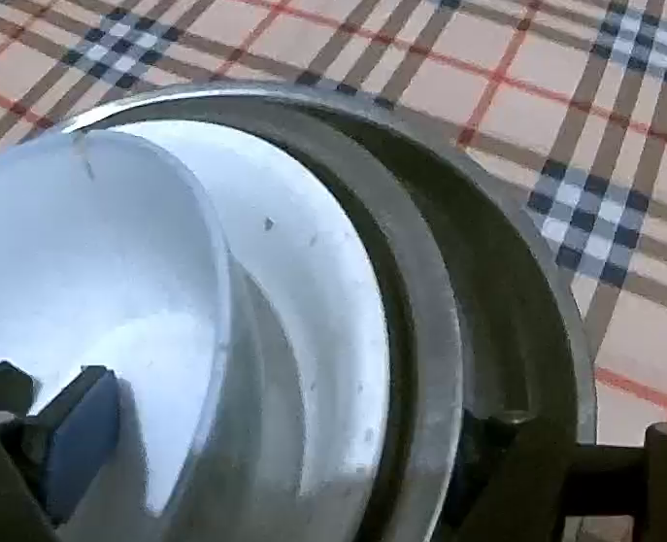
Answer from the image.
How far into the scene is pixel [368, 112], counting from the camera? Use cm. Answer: 22.8cm
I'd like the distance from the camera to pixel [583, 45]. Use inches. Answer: 11.0in
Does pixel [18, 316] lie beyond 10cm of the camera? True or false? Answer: true
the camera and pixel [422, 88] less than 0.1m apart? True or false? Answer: false
